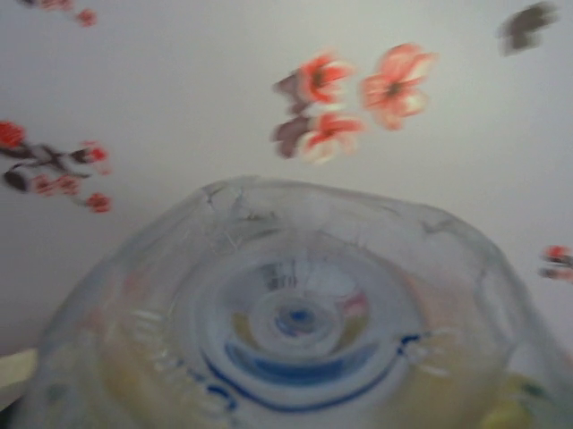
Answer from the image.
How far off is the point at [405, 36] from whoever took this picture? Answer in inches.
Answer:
11.5 in
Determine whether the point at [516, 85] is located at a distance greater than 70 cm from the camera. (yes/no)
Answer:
no
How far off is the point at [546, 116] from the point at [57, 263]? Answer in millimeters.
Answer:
490 mm
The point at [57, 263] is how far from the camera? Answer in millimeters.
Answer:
351 mm
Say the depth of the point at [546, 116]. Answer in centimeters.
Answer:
31.9 cm
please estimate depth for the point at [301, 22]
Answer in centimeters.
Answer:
28.8 cm
